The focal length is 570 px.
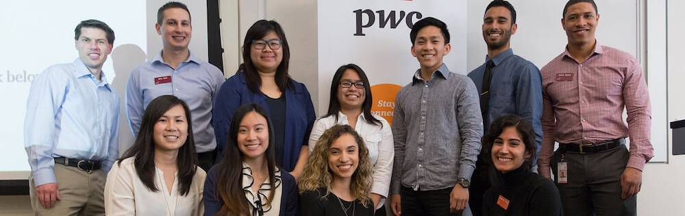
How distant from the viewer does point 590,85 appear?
9.91 ft

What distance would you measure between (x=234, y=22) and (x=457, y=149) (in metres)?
1.76

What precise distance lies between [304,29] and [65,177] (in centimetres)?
168

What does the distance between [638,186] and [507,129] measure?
2.71ft

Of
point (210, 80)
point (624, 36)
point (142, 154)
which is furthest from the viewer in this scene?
point (624, 36)

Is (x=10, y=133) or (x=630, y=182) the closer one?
(x=630, y=182)

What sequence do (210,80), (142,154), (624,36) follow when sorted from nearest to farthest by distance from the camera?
1. (142,154)
2. (210,80)
3. (624,36)

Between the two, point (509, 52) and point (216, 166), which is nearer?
point (216, 166)

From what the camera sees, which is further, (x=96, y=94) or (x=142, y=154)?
(x=96, y=94)

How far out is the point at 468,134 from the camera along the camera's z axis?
286 centimetres

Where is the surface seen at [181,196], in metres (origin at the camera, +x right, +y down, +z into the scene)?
(-0.73, 0.40, 2.57)

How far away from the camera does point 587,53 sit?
3090 mm

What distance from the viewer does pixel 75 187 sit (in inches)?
114

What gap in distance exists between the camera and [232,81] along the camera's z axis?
2.91 meters

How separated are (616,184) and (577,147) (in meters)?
0.26

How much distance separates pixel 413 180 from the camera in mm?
2902

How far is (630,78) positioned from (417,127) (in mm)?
1147

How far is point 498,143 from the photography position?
2.58m

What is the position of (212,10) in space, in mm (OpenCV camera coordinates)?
(-837, -627, 3672)

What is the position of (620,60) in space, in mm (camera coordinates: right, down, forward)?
(1461, -252, 2994)

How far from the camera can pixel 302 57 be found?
12.3 feet

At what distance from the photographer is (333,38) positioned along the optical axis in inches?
132

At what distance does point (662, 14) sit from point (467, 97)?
2077 millimetres
